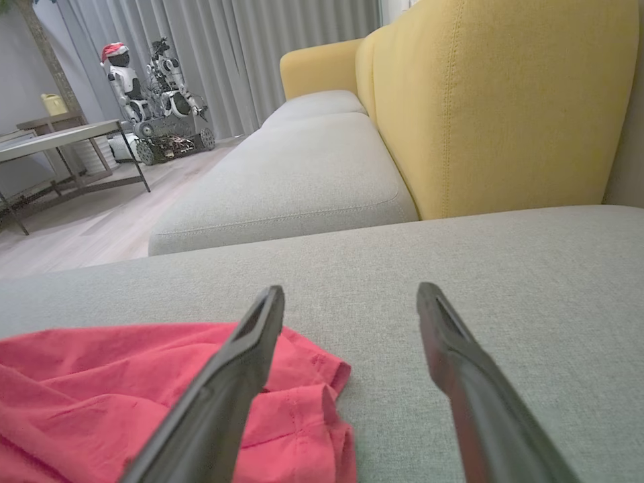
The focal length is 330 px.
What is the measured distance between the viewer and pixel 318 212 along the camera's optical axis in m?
0.644

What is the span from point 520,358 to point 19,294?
62.0cm

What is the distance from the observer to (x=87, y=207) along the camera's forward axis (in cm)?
228.1

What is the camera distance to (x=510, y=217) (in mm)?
424

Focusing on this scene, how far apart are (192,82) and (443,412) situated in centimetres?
408.1

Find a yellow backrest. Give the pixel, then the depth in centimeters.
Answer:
[494,108], 48.7 centimeters

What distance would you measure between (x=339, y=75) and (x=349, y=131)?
6.045ft

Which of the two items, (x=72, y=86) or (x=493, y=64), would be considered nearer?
(x=493, y=64)

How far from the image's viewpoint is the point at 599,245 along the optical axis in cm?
32.0

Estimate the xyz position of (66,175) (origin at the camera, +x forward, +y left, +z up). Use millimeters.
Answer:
(2728, 1997, 514)

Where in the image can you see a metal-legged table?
(51, 138)

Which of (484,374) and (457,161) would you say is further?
(457,161)

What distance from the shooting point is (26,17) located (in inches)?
110.01

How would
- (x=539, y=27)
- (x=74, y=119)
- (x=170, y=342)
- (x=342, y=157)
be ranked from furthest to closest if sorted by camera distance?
1. (x=74, y=119)
2. (x=342, y=157)
3. (x=539, y=27)
4. (x=170, y=342)

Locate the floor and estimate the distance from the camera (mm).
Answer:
[71,235], 1828 mm

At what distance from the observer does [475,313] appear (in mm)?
259

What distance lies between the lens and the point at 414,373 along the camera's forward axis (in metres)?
0.221

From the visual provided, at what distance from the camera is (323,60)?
2.685 metres

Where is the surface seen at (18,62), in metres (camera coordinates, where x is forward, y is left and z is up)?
(2.783, 2.418, 1.425)

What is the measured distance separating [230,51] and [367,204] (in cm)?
351.5
